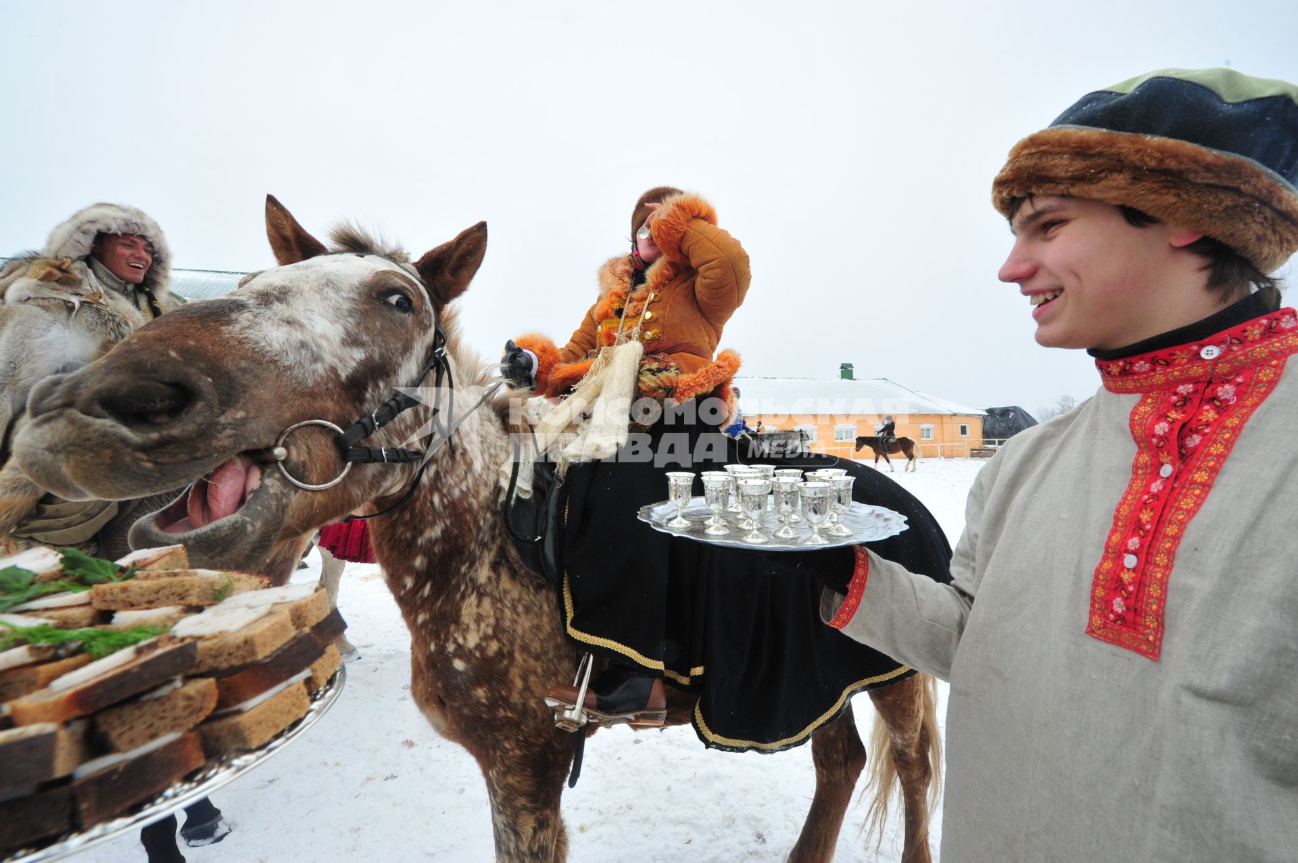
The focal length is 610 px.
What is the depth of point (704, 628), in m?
1.259
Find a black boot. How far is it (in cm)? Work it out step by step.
Location: (616, 697)
Endpoints: (545, 696), (666, 699)
Apparent size = √((666 - 545)² + (699 - 696)²) = 121 px
Real size ≈ 24.5 cm
Depth = focal length × real size / apparent size = 610 × 24.5 / 121 = 123.5 cm
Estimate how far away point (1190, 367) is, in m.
0.719
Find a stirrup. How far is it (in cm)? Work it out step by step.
Location: (579, 707)
Endpoints: (568, 730), (589, 654)
Apparent size = √((589 - 568)² + (730 - 654)²) = 79 px
Real size ≈ 15.0 cm
Depth = focal length × real size / apparent size = 610 × 15.0 / 79 = 115.8 cm
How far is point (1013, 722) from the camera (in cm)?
75.5
